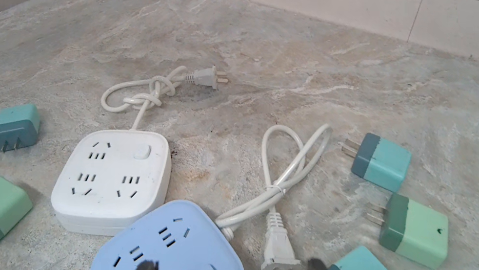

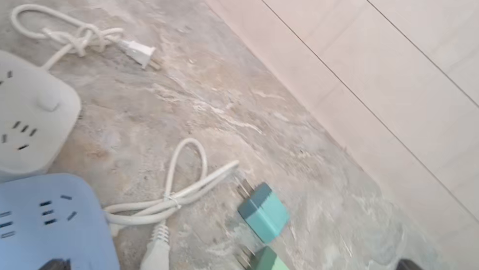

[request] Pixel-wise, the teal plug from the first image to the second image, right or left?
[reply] left
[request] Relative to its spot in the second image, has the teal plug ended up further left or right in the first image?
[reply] right
